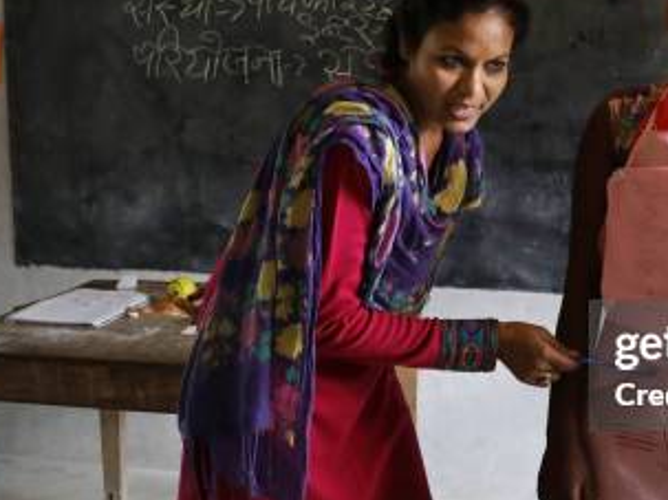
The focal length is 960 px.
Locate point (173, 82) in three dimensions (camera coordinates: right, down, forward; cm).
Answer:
(-50, -53, 310)

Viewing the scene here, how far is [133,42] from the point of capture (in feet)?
10.2

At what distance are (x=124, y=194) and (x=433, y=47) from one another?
2.17 metres

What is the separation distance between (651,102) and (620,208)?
0.49ft

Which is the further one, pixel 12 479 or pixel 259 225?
pixel 12 479

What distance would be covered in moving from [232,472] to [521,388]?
1712 mm

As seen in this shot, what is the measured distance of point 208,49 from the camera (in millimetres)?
3035

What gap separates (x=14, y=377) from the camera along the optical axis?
2127 millimetres

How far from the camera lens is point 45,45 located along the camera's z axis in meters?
3.23

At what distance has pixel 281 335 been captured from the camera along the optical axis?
4.10ft

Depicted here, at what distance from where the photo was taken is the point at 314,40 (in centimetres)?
290

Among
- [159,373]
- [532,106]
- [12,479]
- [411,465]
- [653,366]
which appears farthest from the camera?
[12,479]

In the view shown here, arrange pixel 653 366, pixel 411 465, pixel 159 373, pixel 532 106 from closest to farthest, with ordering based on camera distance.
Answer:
pixel 653 366
pixel 411 465
pixel 159 373
pixel 532 106

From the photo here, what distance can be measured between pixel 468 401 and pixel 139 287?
104 centimetres

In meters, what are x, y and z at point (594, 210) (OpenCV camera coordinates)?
(0.35, -0.05, 1.26)

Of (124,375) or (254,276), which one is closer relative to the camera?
(254,276)

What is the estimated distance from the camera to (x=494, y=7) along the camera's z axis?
119cm

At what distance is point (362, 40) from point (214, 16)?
18.9 inches

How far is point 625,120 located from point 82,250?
7.97 ft

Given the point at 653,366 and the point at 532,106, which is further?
the point at 532,106

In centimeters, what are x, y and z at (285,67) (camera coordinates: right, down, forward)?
(-14, -56, 295)

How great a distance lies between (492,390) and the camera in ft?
9.60

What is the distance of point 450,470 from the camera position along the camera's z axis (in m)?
3.01
